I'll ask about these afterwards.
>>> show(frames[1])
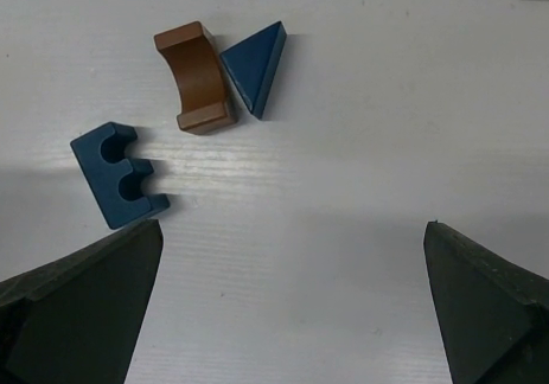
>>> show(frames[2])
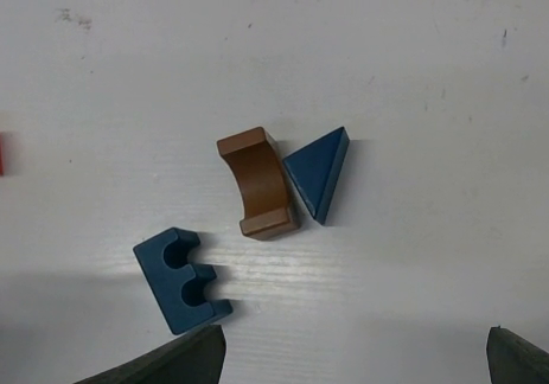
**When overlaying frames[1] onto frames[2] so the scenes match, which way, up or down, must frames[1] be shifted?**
down

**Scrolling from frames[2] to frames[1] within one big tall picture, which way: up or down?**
down

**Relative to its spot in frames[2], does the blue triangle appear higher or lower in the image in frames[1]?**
higher

